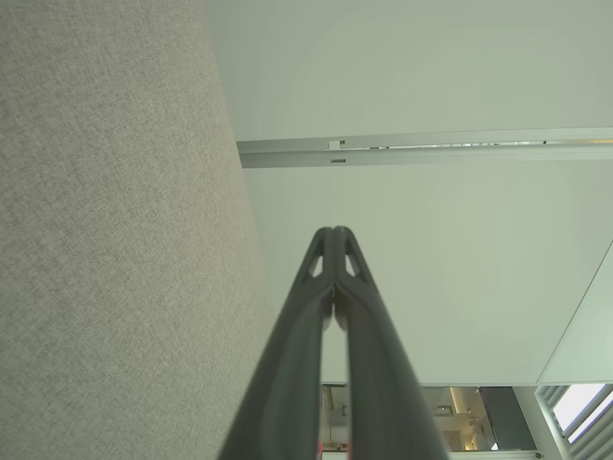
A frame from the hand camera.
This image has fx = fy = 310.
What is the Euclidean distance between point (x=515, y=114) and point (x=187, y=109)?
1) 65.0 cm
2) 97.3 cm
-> 1
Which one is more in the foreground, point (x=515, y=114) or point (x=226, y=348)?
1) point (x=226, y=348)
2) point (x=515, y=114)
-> 1
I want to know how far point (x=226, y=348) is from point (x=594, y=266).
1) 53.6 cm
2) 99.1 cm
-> 2
